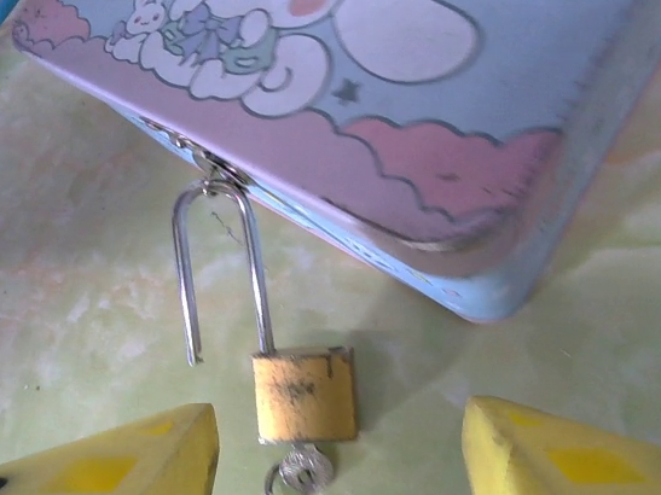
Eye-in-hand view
between the point at (311, 95) and the point at (62, 463) which is further from camera
the point at (311, 95)
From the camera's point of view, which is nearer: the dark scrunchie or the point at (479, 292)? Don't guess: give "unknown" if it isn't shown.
unknown
Point to the padlock, then give the depth in centimetres. Don't guess: give "unknown" if it isn't shown.
(305, 396), 13.5 cm
